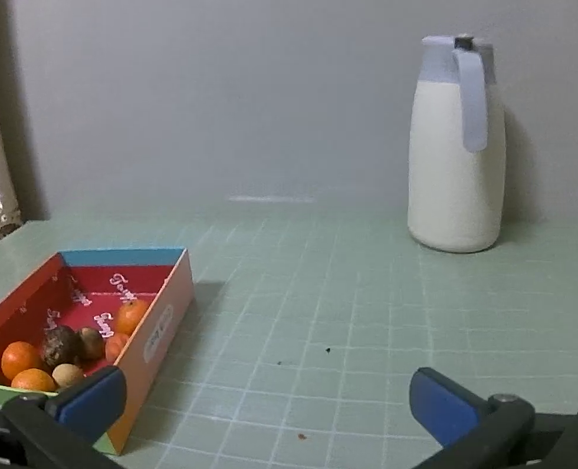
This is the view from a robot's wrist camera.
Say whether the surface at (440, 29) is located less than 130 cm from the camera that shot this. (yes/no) Yes
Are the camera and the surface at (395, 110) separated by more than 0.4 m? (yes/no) Yes
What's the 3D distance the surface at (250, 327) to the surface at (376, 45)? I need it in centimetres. 43.6 cm
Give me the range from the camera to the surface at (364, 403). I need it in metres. 0.312 m
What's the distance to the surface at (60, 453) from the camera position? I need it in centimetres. 6.1 cm
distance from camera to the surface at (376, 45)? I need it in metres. 0.588 m
